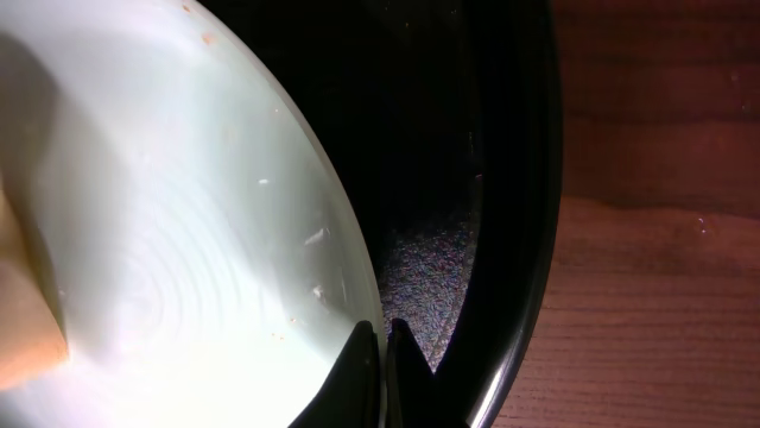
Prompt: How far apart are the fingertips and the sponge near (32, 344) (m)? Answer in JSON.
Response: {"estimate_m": 0.113}

